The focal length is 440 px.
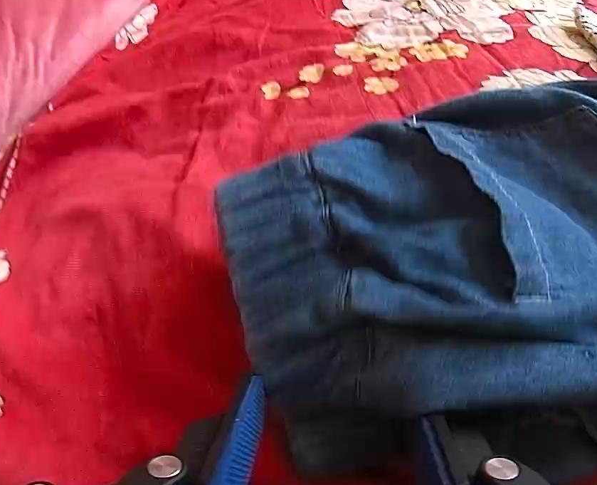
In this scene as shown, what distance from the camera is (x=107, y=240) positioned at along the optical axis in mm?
219

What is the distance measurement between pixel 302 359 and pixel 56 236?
19.2 centimetres

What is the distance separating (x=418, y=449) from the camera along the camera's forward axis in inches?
3.52

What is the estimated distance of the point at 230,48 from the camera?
340 mm

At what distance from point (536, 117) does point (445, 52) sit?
147 mm

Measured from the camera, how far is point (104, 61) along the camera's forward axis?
0.47 m

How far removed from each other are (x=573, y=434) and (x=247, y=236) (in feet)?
0.39

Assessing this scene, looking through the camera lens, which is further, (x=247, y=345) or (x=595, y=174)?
(x=595, y=174)

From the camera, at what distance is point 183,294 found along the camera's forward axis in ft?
0.61

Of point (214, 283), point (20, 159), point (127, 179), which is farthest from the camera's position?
point (20, 159)

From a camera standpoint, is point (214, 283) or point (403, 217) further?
point (214, 283)

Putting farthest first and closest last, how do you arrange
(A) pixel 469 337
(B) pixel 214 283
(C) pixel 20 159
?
1. (C) pixel 20 159
2. (B) pixel 214 283
3. (A) pixel 469 337

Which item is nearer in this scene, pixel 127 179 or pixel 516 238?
pixel 516 238

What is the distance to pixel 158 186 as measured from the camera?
0.24 m

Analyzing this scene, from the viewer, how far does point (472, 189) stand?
13.6 centimetres

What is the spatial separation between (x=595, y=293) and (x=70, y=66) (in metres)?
0.53

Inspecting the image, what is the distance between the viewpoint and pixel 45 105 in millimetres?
415

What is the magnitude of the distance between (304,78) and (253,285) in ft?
0.70

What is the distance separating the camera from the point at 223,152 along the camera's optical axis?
26.2cm

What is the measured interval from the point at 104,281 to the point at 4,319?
2.52 inches

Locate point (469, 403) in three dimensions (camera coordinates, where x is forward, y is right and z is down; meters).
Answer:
(0.092, 0.040, 0.037)

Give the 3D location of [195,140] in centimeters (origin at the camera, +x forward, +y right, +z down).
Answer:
(28.0, -6.8, -6.8)

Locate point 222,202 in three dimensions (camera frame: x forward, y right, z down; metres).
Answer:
(0.152, -0.027, -0.014)
